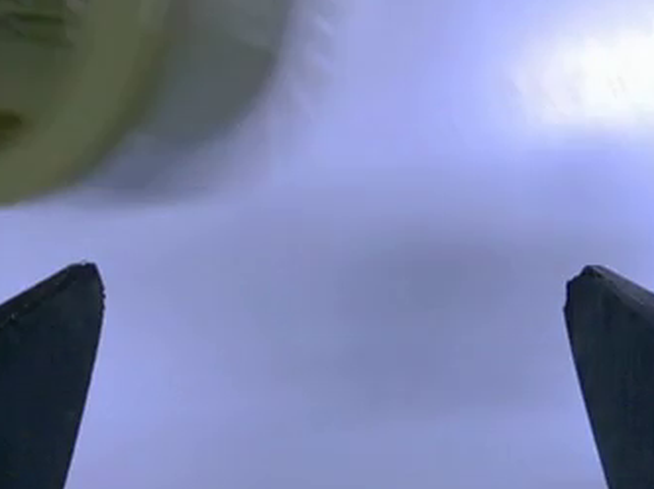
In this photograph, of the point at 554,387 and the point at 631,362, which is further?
the point at 554,387

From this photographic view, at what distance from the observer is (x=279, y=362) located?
418mm

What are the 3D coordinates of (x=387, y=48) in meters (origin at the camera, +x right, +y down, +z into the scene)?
(0.030, -0.097, 0.375)

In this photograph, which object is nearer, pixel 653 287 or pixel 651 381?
pixel 651 381

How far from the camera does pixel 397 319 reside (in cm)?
39.4

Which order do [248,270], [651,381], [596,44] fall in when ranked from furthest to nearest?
[248,270] → [596,44] → [651,381]

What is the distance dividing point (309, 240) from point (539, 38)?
0.15 metres

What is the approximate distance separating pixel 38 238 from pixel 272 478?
0.624ft

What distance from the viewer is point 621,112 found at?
347mm

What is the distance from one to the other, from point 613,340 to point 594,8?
0.26 metres

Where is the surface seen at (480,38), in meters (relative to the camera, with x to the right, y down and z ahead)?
(0.073, -0.099, 0.361)

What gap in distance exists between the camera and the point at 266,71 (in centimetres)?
39.5

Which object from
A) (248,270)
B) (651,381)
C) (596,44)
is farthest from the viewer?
(248,270)

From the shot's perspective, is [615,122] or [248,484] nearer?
[615,122]

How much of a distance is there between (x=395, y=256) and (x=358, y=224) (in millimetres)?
25

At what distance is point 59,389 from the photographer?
5.06 inches

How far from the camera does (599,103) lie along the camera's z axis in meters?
0.35

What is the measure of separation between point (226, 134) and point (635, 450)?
1.048 feet

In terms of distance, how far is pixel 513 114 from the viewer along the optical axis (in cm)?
36.2

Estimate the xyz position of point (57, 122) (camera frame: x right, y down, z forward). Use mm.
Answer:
(-82, -37, 234)

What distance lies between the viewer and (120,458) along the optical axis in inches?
17.98

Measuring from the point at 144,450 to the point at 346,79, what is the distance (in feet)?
0.78

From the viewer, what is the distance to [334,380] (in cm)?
40.9
